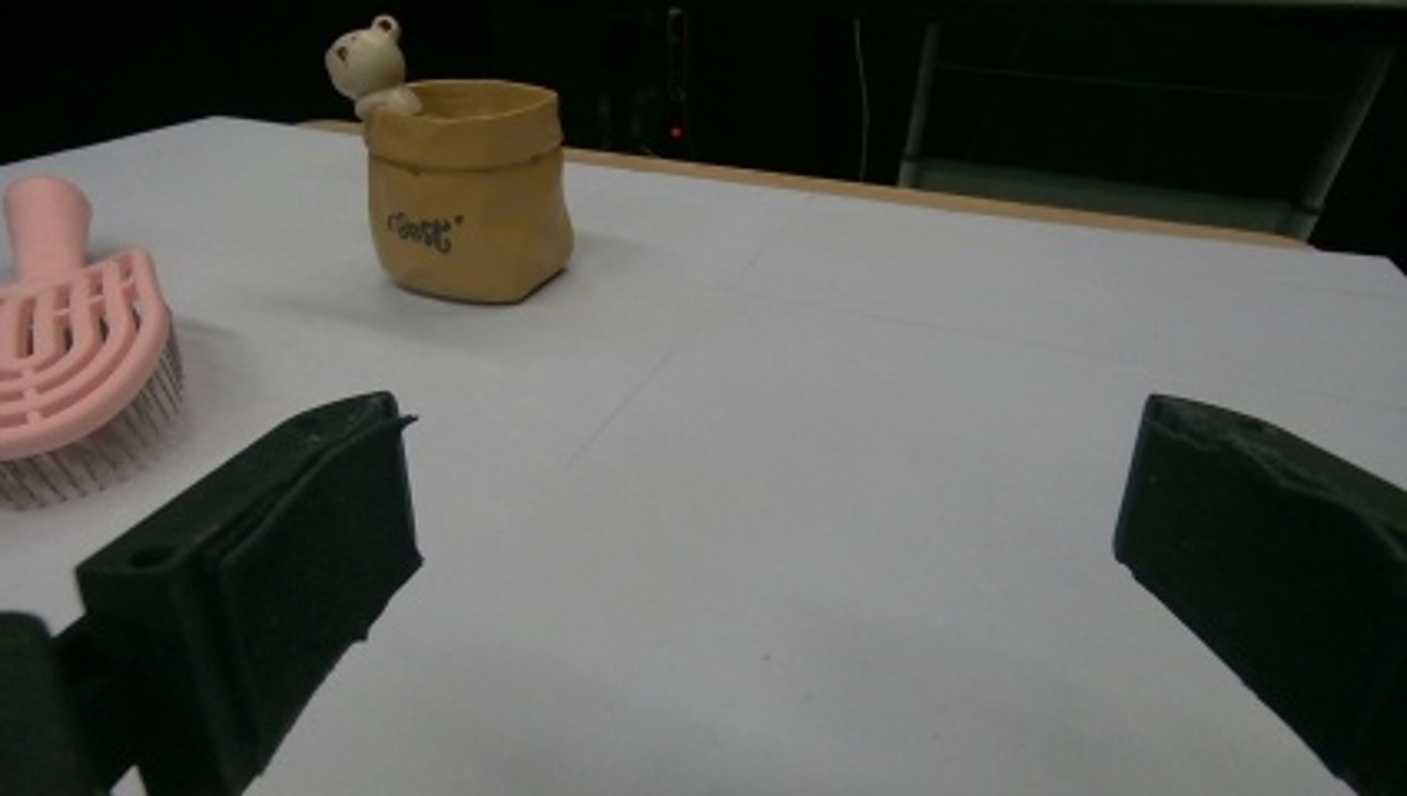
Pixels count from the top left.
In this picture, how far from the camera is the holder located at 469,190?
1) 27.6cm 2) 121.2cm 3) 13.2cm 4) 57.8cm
1) 27.6cm
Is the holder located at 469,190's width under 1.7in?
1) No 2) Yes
1) No
